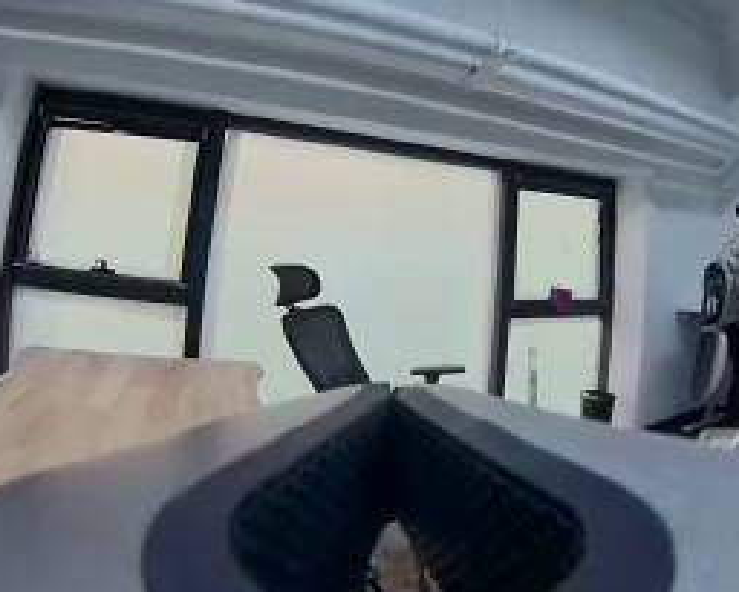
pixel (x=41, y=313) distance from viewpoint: 1837 millimeters.
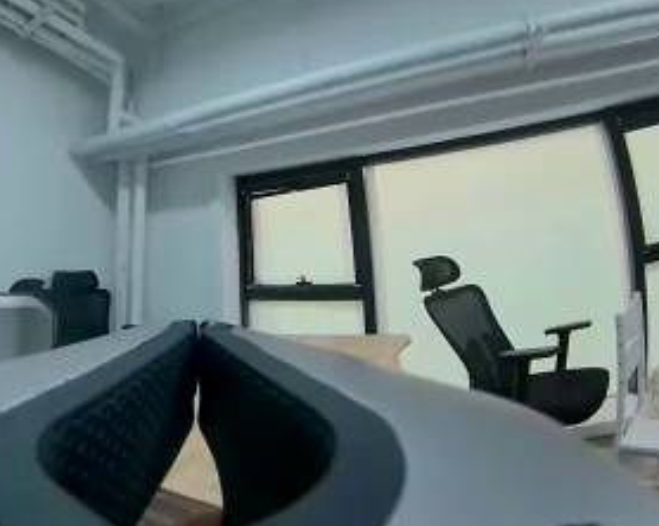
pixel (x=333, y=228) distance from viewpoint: 2578 millimeters.
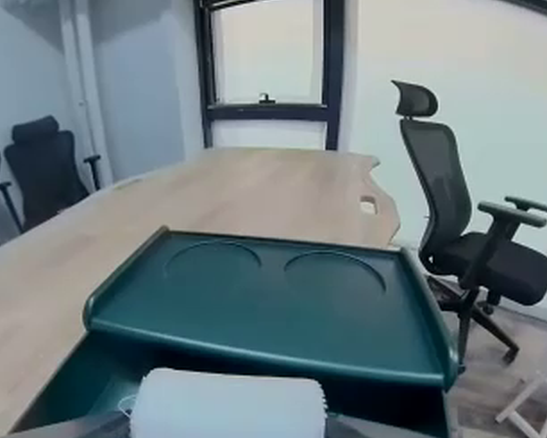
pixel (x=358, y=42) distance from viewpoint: 1525 millimeters.
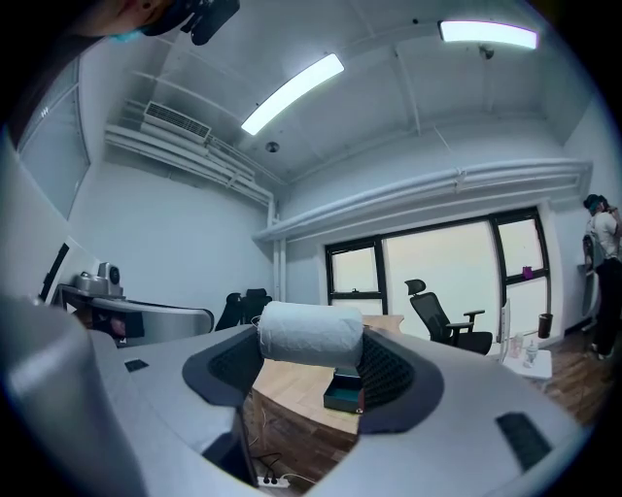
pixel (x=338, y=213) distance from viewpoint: 1797 millimeters.
